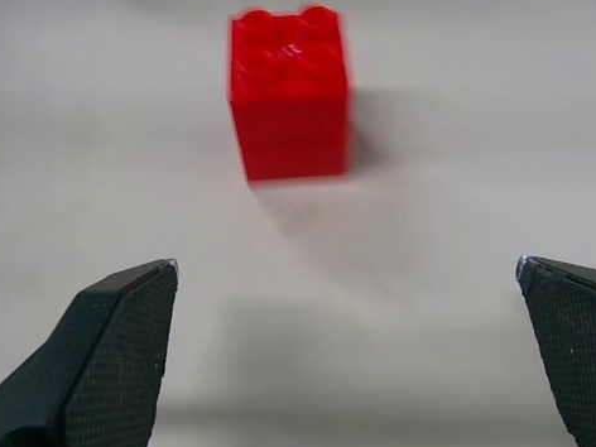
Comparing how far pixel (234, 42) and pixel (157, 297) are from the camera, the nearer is pixel (157, 297).
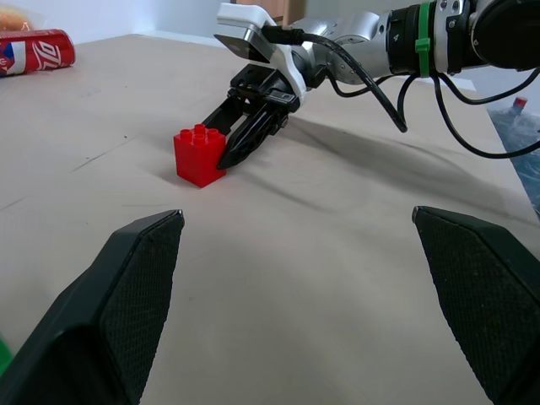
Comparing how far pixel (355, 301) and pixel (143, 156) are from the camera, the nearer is pixel (355, 301).
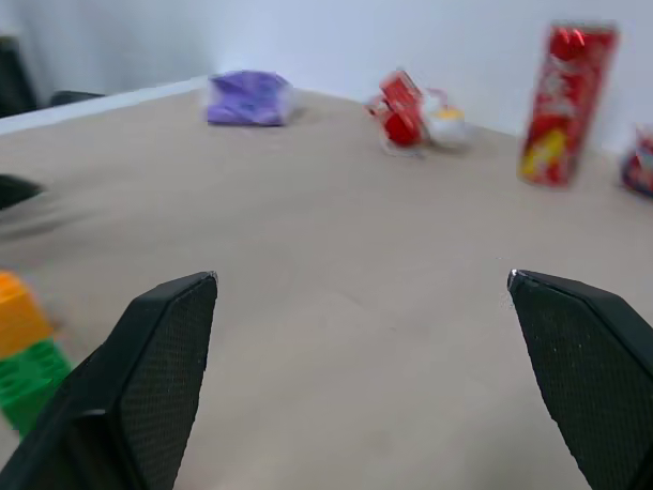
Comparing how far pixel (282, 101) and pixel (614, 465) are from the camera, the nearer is pixel (614, 465).
